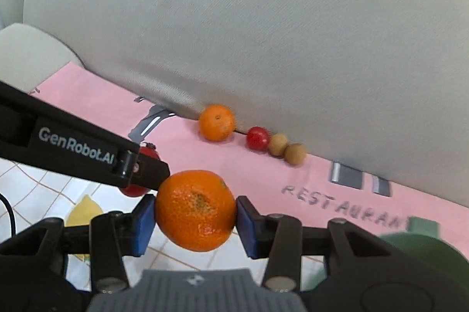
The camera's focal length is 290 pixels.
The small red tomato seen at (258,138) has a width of 2.8 centimetres.
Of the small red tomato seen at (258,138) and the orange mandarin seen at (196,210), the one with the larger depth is the small red tomato.
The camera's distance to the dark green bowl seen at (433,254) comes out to 15.1 centimetres.
